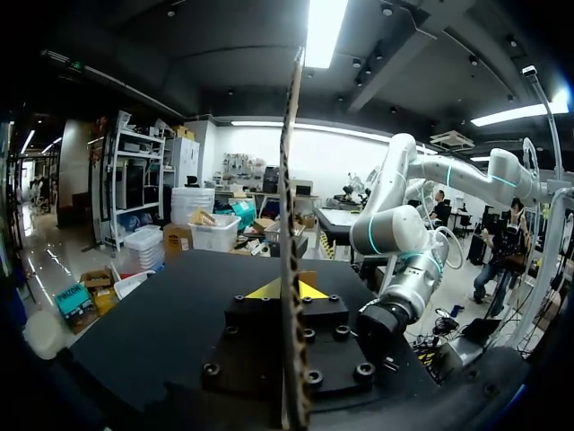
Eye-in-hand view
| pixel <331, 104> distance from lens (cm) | 423 |
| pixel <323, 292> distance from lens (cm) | 50 |
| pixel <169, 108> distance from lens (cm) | 345 |
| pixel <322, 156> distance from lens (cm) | 492 |
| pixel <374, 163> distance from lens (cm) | 495 |
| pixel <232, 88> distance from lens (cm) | 389 |
